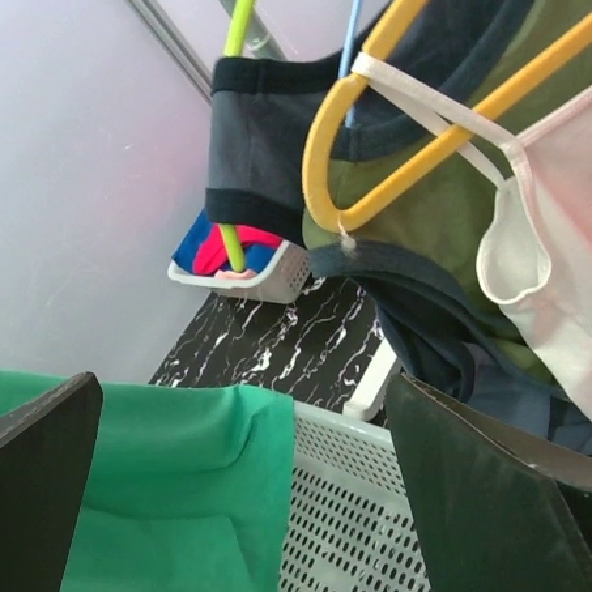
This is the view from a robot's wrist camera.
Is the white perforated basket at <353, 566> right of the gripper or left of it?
Right
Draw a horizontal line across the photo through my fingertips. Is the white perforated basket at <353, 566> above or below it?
Below
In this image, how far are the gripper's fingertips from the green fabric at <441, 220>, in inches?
8.2 inches
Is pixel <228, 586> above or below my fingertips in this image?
Below
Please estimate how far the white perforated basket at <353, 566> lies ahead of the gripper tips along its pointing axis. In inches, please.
2.0 inches
